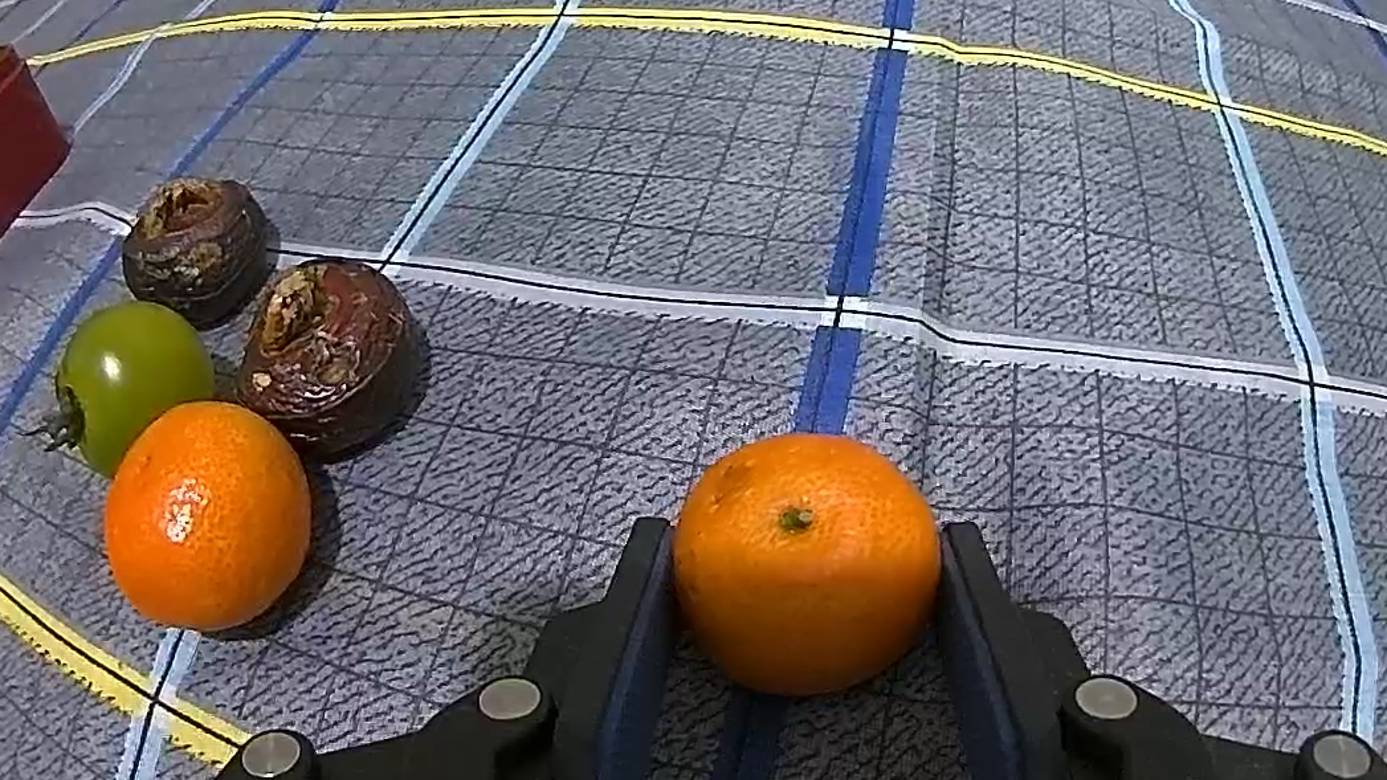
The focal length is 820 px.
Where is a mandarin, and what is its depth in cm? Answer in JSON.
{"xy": [806, 564], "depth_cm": 10.0}
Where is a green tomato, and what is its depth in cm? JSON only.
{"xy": [130, 379], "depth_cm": 11.3}
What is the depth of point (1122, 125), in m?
0.206
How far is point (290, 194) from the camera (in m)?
0.187
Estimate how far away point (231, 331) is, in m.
0.157
